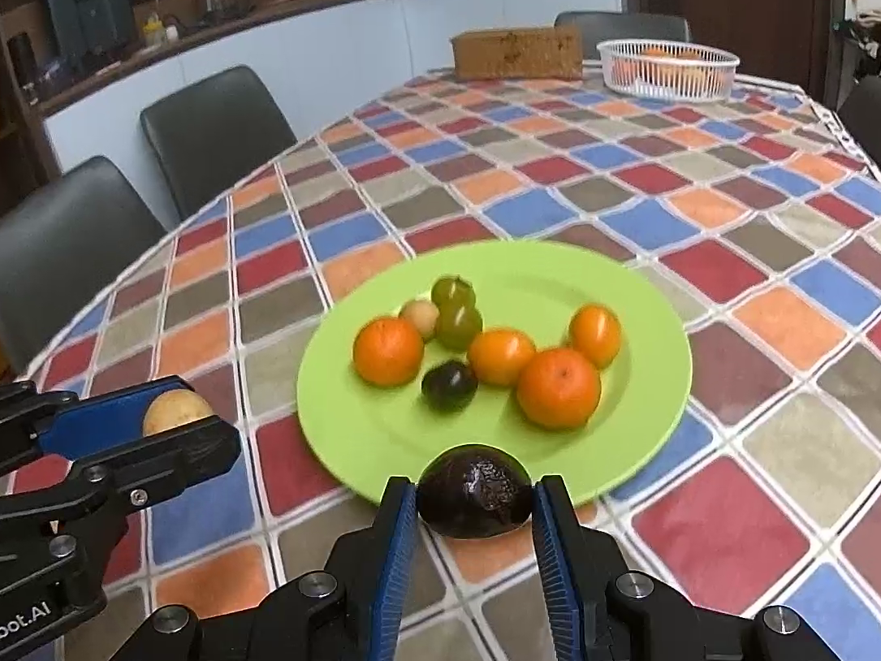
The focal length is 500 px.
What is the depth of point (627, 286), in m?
0.305
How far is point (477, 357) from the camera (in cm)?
26.4
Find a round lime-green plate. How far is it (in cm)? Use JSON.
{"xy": [645, 300], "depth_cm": 29.3}
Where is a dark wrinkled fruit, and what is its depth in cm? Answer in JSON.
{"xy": [475, 492], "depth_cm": 11.4}
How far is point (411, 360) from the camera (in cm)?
27.1
